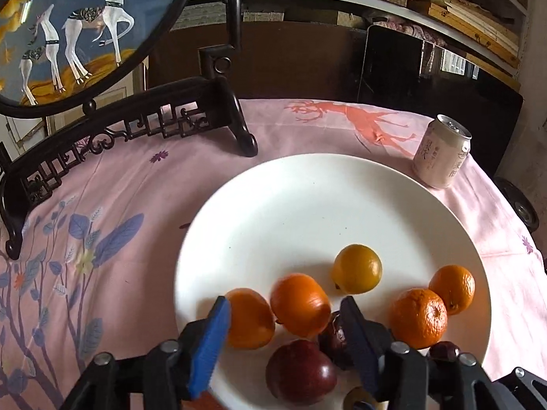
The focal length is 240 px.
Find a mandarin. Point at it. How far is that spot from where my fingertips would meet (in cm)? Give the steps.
Where the fingertips would meet: at (283, 301), depth ≈ 13.1 cm
Mandarin: at (300, 305), depth ≈ 11.8 cm
Ahead = object depth - fingertip depth = 11.8 - 13.1 = -1.3 cm
Right of the fingertips ≈ 0.8 cm
Down from the fingertips ≈ -0.1 cm
Distance = √(ahead² + right² + down²) = √((-1.3)² + 0.8² + (-0.1)²) = 1.5 cm
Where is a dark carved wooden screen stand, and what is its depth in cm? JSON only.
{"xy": [92, 138], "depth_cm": 21.9}
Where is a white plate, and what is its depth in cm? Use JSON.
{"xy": [287, 215], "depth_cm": 21.9}
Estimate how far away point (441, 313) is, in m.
0.135
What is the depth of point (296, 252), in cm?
20.0
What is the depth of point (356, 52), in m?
0.696
